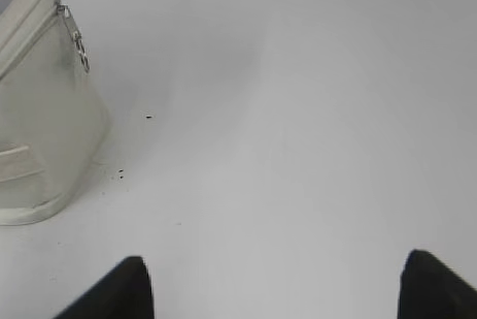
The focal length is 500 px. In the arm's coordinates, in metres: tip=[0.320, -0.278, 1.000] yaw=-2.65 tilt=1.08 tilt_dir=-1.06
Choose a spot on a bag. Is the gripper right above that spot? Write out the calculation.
Bag: at (12, 136)
Going straight down, the gripper lands: below the picture
Gap right in the picture: about -0.168 m
Gap up in the picture: about 0.172 m
Picture right, in the arm's axes = (cos(yaw), sin(yaw)) = (cos(-2.65), sin(-2.65)) = (-0.882, -0.472)
Picture up, in the arm's axes = (-sin(yaw), cos(yaw)) = (0.472, -0.882)
Move = gap right * picture right + gap up * picture up = -0.168 * (-0.882, -0.472) + 0.172 * (0.472, -0.882) = (0.229, -0.072) m
New position = tip + move = (0.320, -0.278) + (0.229, -0.072) = (0.549, -0.350) m
Length of the move = sqrt(0.229^2 + (-0.072)^2) = 0.240 m
Lined up (within 0.02 m)? 0.240 >= 0.02, so no
